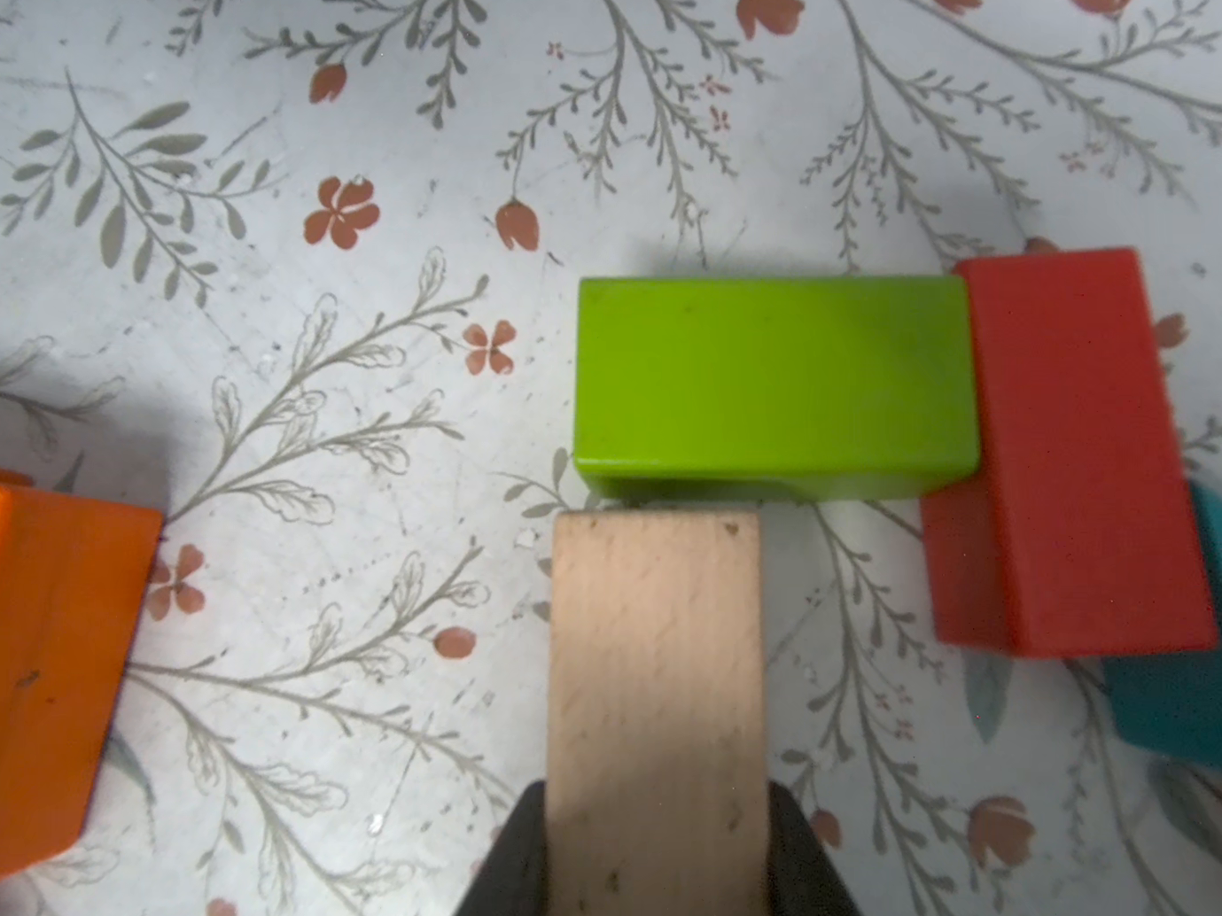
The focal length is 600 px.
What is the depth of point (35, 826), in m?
0.10
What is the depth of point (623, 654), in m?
0.08
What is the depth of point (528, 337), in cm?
12.4
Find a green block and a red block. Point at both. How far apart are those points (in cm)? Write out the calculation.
Green block: pixel (752, 390), depth ≈ 9.0 cm
Red block: pixel (1065, 567), depth ≈ 8.6 cm
Difference in the image plane ≈ 5.1 cm
Depth difference = 9.0 - 8.6 = 0.4 cm
Distance = √(difference in the image plane² + depth difference²) = √(5.1² + 0.4²) = 5.1 cm
